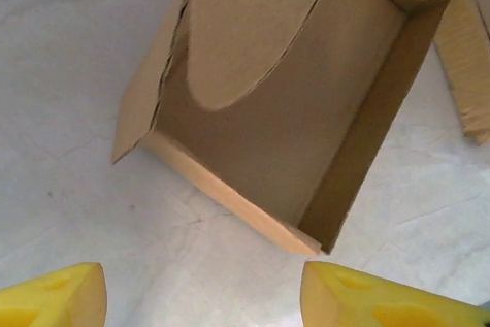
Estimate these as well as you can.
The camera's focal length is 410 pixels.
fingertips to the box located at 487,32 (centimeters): 40.0
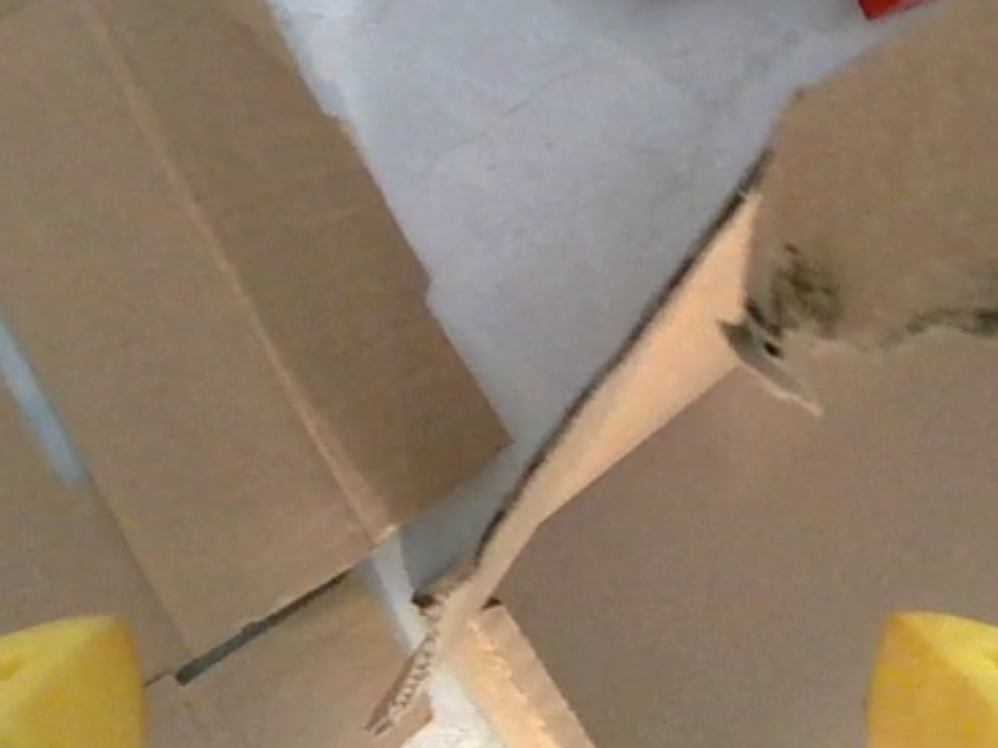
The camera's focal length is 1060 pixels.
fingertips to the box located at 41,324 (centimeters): 19.8
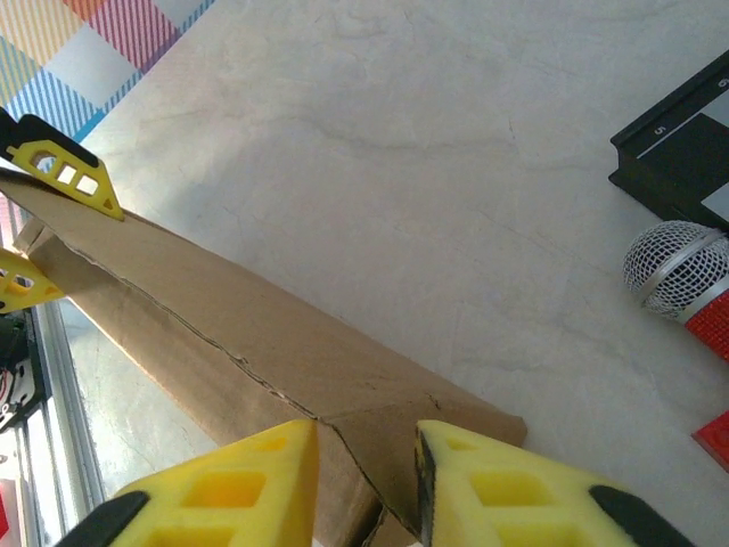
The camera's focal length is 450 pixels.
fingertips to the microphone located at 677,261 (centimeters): 19.5
